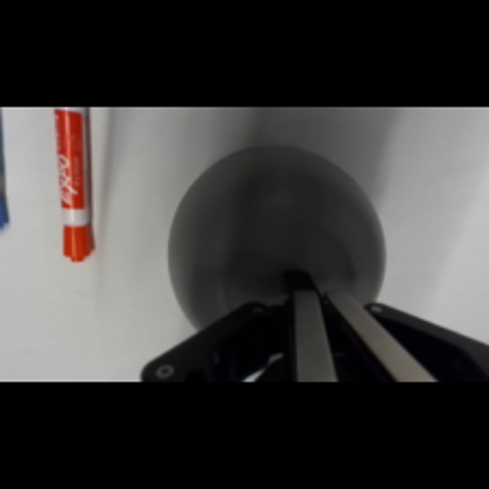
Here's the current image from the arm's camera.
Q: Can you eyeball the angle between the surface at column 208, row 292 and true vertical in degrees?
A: ~57 deg
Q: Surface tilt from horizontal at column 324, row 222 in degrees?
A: ~31 deg
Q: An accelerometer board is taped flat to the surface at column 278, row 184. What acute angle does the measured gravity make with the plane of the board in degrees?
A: ~48 deg
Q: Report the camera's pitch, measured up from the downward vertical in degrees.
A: ~15 deg
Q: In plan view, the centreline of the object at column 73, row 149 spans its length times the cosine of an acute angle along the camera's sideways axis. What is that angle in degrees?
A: ~84 deg
